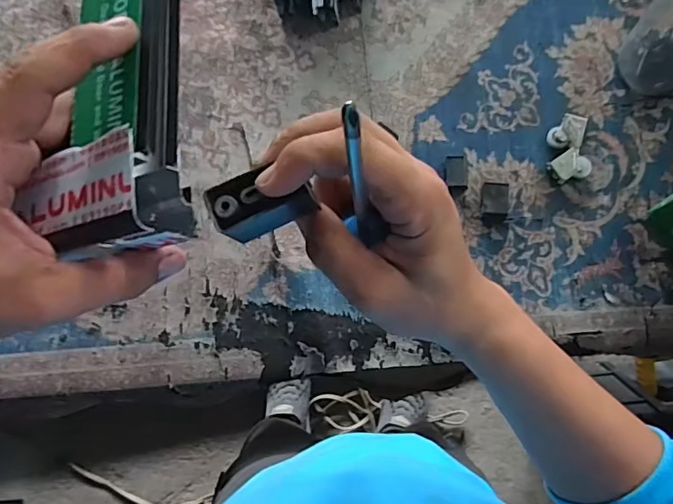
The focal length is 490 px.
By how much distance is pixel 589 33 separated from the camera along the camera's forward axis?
66.2 cm

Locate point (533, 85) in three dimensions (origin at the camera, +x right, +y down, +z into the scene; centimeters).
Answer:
(27.4, -23.0, 65.7)

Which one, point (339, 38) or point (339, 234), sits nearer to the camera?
point (339, 234)

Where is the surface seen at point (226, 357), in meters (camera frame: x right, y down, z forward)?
(-0.131, 0.131, 0.630)

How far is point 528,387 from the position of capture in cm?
25.1

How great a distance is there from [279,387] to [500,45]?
0.990 metres

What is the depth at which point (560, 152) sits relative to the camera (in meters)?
0.626

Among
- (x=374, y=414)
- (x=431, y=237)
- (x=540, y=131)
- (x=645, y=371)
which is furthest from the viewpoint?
(x=374, y=414)

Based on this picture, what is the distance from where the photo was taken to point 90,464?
1.393m

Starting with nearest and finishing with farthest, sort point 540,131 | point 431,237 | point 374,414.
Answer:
point 431,237 → point 540,131 → point 374,414

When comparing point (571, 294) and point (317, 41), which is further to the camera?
point (317, 41)

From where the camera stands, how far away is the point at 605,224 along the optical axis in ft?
1.984

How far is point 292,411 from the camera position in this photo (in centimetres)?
126.2

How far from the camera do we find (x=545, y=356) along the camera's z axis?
25.1 centimetres

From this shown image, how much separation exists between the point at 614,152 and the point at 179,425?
1.254m

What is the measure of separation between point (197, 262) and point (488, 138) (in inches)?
16.28

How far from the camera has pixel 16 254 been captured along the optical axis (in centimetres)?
21.6

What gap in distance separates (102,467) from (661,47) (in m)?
1.556

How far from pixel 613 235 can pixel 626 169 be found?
9.4 cm

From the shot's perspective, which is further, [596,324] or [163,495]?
[163,495]

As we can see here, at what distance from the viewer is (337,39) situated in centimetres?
70.4

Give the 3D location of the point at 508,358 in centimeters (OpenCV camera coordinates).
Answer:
(9.0, 5.6, 24.6)

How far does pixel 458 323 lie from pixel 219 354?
453 millimetres
